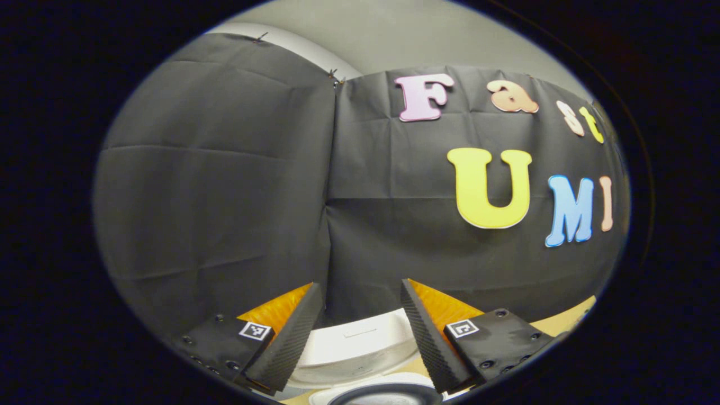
### For this image, determine the depth of pixel (506,194).
A) 25 centimeters B) 93 centimeters C) 13 centimeters D) 48 centimeters
D

### Seen from the camera, which is farther off, pixel (403,101) or pixel (264,295)?
A) pixel (403,101) B) pixel (264,295)
A

### How far from the camera would you say pixel (223,264) is?
A) 43 centimeters B) 90 centimeters
A

